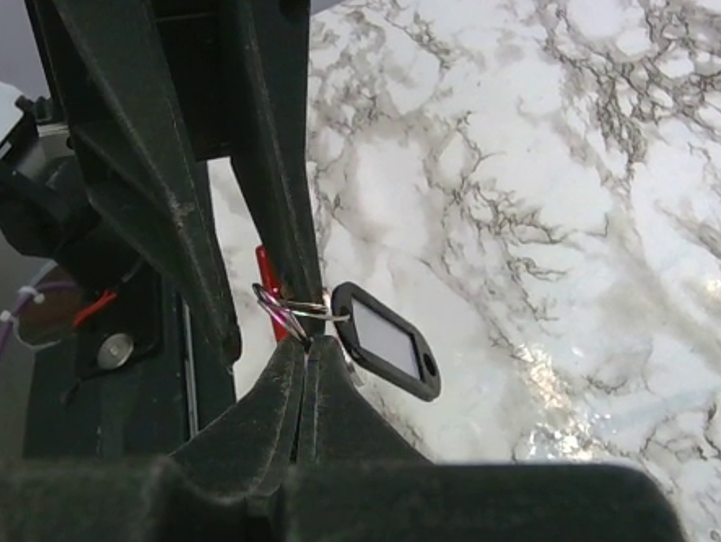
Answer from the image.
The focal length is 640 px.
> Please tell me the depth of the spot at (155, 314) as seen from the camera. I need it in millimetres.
Close to 468 mm.
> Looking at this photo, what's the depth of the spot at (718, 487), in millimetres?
292 mm, roughly.
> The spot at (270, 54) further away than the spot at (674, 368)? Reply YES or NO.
NO
